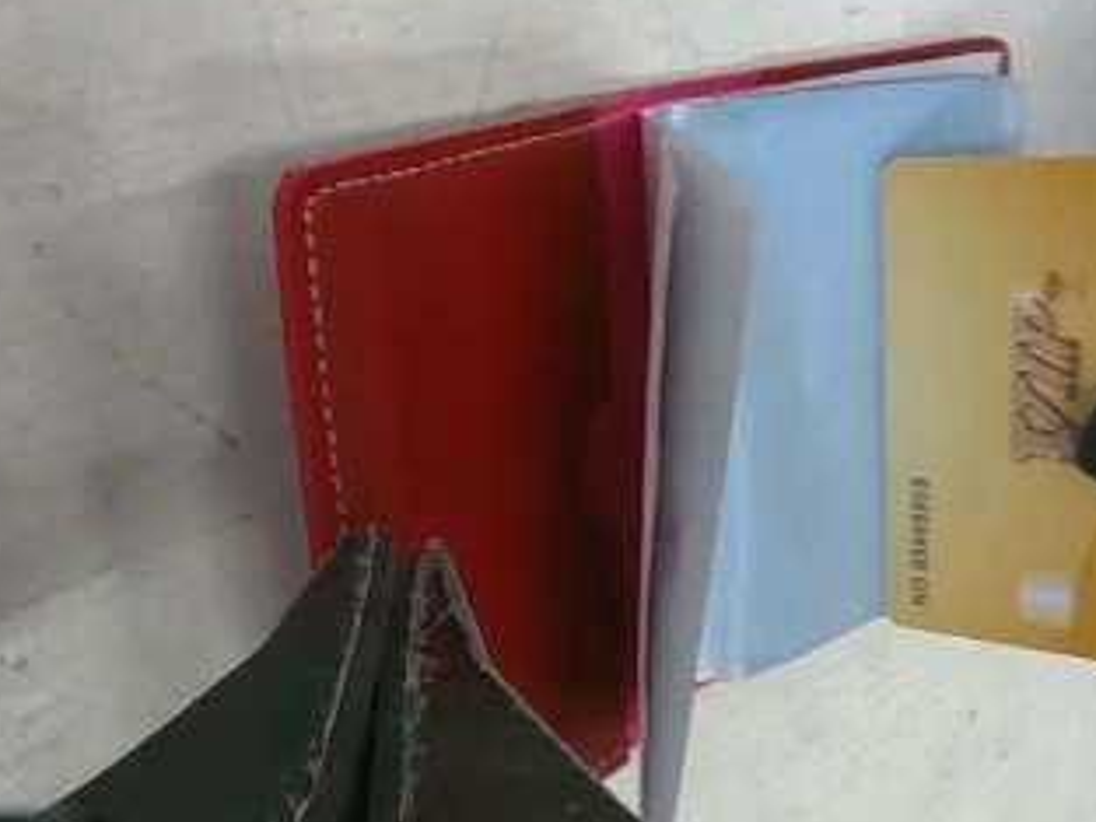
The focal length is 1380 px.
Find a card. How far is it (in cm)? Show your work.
Position in the image: (1052, 281)
Endpoints: (1069, 159), (1069, 652)
Size in pixels = 652 − 159 = 493 px
Physical size ≈ 8.2 cm
Distance from the camera = focal length × physical size ÷ size in pixels = 1380 × 8.2 ÷ 493 = 23.0 cm
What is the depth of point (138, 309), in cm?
17.7
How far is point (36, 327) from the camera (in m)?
0.170
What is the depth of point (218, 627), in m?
0.193
